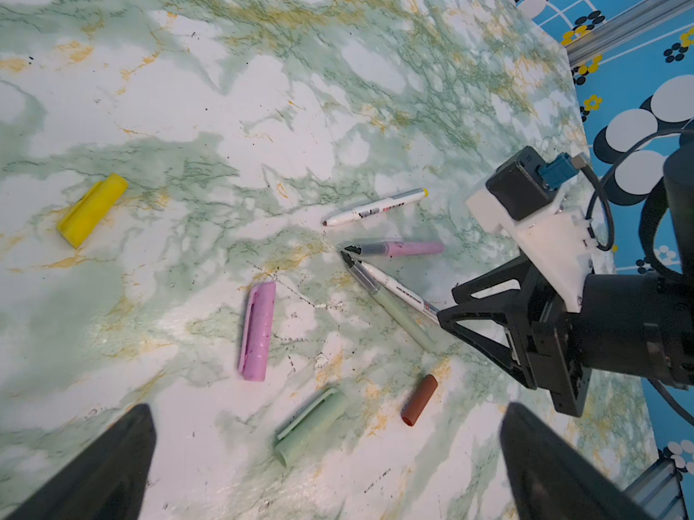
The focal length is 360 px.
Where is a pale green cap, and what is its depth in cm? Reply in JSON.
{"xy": [311, 425], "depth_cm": 23.2}
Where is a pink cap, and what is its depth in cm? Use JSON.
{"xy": [256, 331], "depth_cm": 22.5}
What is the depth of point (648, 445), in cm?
54.8
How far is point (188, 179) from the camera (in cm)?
23.0
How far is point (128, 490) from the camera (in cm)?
8.5
